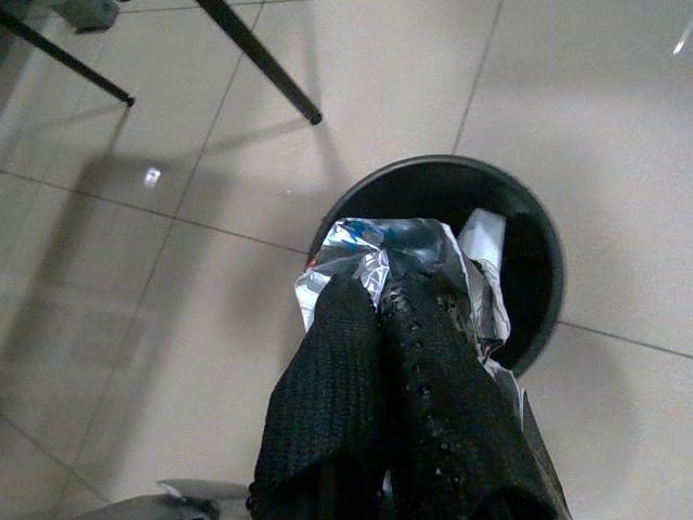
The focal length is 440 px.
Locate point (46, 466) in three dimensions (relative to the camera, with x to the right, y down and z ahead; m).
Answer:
(-0.622, 0.433, 0.900)

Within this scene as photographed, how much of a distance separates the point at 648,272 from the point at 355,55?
609 mm

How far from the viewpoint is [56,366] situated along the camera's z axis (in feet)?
3.169

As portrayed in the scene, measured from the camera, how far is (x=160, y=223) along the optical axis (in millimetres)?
937

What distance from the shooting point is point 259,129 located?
0.884m

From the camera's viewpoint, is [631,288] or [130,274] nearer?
[631,288]

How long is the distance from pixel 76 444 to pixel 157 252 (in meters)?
0.418

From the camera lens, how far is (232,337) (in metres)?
0.788

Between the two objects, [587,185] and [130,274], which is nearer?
[587,185]

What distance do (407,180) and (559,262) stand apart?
168 mm

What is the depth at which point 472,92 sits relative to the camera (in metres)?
0.715

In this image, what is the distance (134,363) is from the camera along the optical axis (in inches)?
34.49

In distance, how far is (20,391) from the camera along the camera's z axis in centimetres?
99.1

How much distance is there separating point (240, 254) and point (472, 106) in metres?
0.484

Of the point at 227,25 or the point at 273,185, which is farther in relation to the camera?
the point at 273,185

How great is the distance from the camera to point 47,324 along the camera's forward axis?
101.3 cm

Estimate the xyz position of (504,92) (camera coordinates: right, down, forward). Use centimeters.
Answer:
(24.8, -25.9, 69.4)
